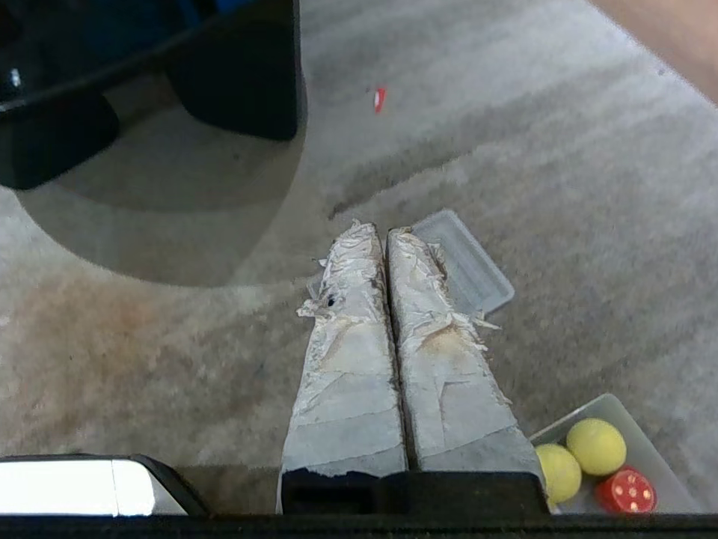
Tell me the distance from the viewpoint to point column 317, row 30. 106.6 cm
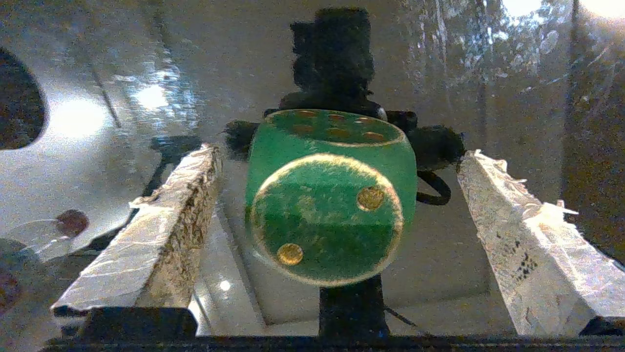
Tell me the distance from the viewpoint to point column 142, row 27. 20.3 cm
